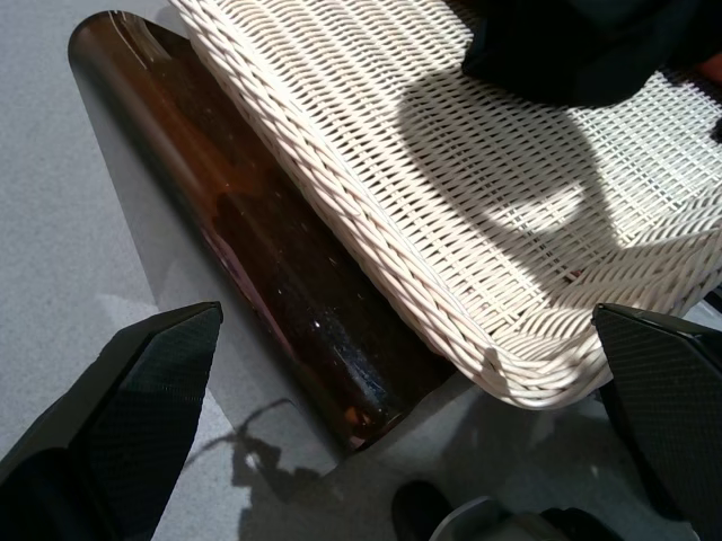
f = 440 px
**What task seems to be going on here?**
A gripper seems to be positioned over a woven basket, perhaps to move it or something in it.

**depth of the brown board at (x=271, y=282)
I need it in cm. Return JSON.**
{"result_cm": 22.5}

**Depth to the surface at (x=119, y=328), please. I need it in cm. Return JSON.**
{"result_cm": 53.4}

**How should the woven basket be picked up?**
Gently, by its rim.

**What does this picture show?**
A white woven basket holding something black sits beside a long, glossy dark-brown object on a light grey surface, with black gripper fingers at the edges.

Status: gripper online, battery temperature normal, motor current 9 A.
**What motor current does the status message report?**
The reported motor current is 9 A.

